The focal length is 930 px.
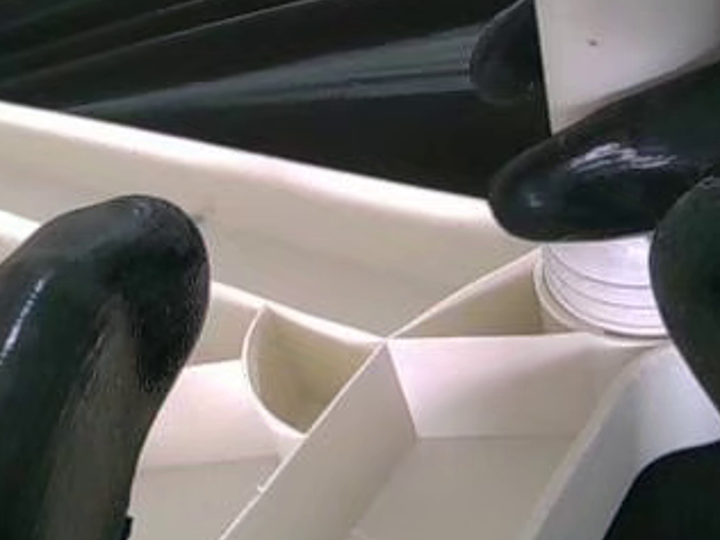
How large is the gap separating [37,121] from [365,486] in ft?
0.822

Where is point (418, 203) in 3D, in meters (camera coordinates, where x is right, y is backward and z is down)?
(0.017, -0.272, -0.019)

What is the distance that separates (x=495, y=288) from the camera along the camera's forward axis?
0.758 feet

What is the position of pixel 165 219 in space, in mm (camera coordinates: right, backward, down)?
(-19, -94, -5)

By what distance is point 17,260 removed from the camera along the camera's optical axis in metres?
0.078

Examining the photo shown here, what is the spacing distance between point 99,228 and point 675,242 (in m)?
0.058

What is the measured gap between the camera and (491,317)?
23.2 centimetres

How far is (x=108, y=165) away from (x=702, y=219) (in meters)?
0.302

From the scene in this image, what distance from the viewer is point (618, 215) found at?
0.181 metres

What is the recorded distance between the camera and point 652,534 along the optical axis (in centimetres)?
20.5

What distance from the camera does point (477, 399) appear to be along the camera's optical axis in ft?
0.723

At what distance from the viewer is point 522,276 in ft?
0.751

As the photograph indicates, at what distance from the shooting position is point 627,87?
179mm

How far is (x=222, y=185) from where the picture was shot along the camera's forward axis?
0.324 meters

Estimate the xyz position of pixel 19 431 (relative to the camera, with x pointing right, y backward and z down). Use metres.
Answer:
(-0.023, -0.063, 0.011)
